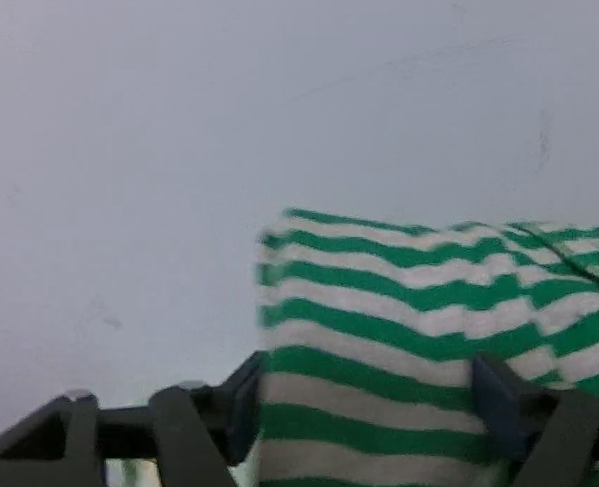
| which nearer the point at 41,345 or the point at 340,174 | The point at 340,174. |
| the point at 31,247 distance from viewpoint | 32.8 centimetres. |
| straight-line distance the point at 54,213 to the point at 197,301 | 11.6 centimetres. |
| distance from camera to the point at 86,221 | 32.1 centimetres. |
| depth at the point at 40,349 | 37.7 centimetres. |
